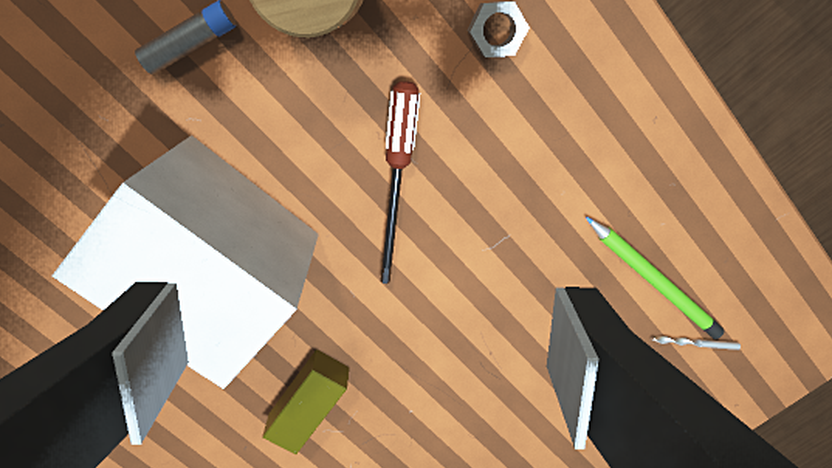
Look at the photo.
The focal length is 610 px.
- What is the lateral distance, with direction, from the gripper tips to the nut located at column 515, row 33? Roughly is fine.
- 63 millimeters to the right
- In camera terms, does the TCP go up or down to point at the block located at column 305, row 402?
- Down
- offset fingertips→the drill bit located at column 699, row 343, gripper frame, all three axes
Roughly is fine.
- 192 millimeters to the right, 134 millimeters down, 198 millimeters forward
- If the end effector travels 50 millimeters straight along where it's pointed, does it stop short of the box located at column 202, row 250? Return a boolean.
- True
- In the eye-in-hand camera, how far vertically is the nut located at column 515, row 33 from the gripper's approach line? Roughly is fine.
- 54 millimeters up
